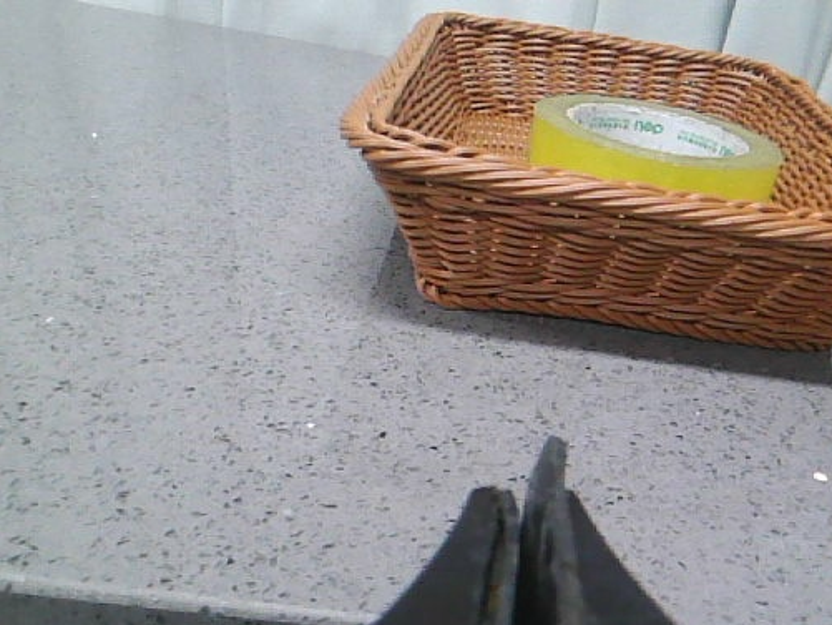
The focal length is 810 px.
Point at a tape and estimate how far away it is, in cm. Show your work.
Location: (590, 133)
Opposite edges: (532, 125), (779, 164)
Apparent size = √((779 - 532)² + (164 - 125)²) = 250 px
Actual size ≈ 10.3 cm
Depth = focal length · actual size / apparent size = 810 · 10.3 / 250 = 33.4 cm
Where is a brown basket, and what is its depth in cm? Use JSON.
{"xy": [789, 273], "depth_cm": 28.7}
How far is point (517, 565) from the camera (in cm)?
11.1
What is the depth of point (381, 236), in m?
0.37
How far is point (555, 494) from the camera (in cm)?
11.3
